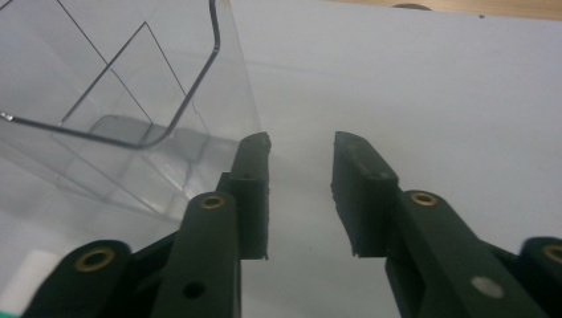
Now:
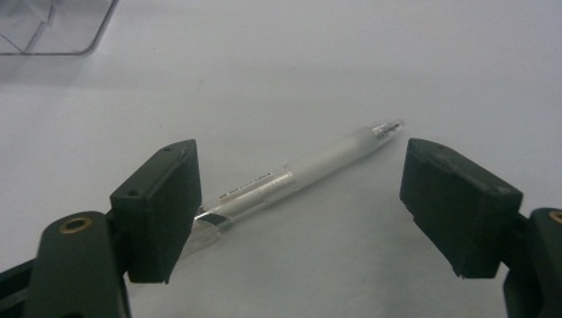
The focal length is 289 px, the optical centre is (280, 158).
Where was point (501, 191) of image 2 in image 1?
on the gripper
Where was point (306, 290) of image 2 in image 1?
out of view
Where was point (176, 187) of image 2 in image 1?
on the gripper
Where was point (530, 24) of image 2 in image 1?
out of view
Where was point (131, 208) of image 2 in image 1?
on the gripper
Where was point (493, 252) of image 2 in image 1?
on the gripper
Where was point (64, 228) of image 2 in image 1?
on the gripper
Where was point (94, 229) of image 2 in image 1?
on the gripper
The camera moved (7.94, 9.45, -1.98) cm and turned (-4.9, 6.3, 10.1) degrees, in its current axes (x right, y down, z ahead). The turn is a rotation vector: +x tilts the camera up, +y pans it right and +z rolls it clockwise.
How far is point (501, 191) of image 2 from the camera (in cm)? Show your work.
Match in image 1: it moves with the camera, so can't triangulate
Depth ≈ 6.5 cm
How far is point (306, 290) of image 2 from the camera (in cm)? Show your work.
Match in image 1: out of view, so can't triangulate
Depth ≈ 10.7 cm
